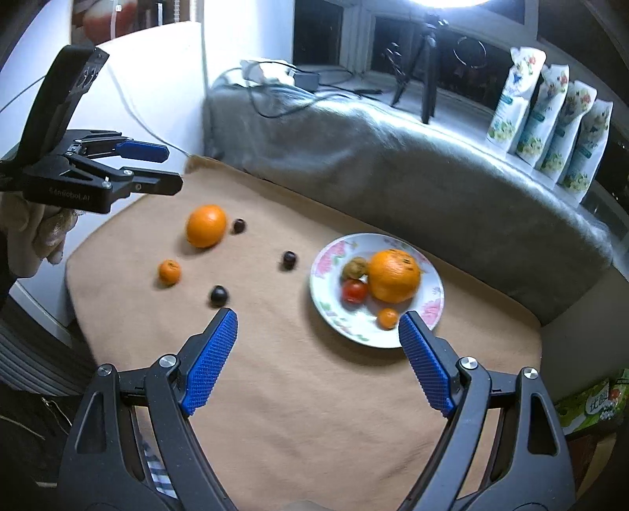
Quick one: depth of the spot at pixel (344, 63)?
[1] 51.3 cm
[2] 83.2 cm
[2] 83.2 cm
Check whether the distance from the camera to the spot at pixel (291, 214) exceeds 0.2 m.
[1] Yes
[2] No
[1] Yes
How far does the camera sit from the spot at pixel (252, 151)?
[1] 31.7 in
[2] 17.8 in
[2] 17.8 in
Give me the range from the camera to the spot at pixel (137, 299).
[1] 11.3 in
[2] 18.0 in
[1] 11.3 in
